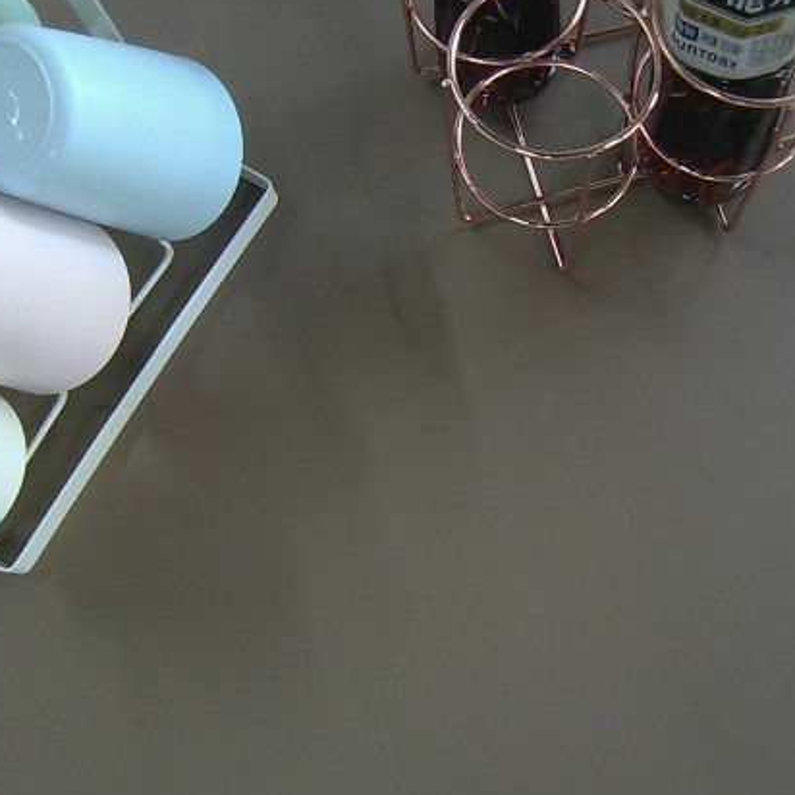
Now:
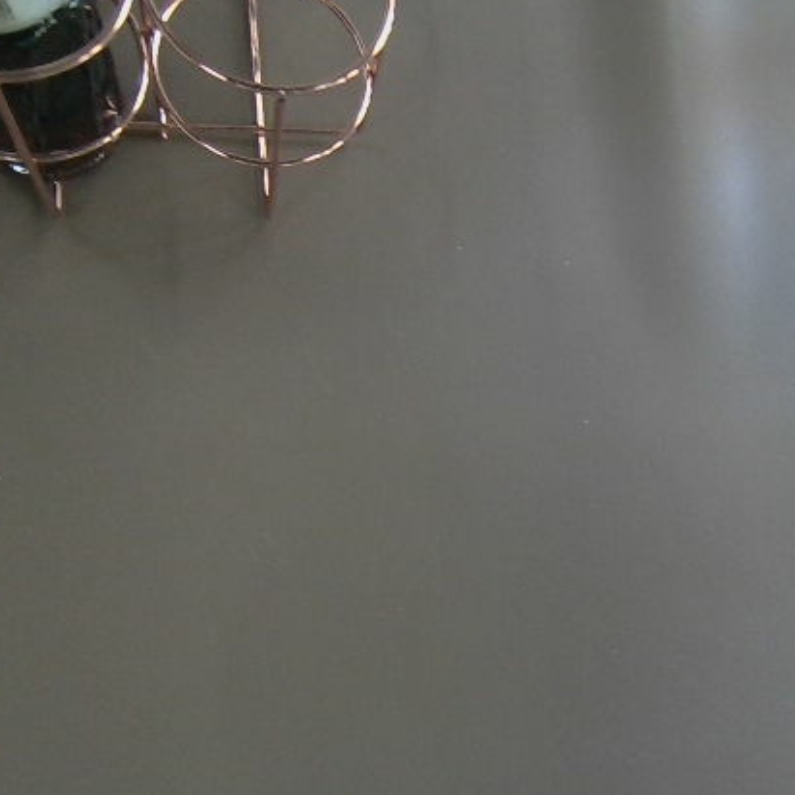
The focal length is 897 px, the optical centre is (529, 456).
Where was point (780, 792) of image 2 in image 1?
out of view
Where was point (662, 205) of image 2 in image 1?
out of view
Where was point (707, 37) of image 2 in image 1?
out of view
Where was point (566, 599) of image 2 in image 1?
out of view
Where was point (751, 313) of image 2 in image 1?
out of view
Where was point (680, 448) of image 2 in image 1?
out of view
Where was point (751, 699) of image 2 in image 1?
out of view
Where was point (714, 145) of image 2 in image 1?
out of view
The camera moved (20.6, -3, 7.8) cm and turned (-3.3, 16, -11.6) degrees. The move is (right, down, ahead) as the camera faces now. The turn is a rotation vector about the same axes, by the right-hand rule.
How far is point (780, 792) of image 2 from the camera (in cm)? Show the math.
Same point in image 1: out of view, so can't triangulate
Depth ≈ 46.7 cm
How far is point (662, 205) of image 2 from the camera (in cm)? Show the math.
Same point in image 1: out of view, so can't triangulate
Depth ≈ 49.8 cm
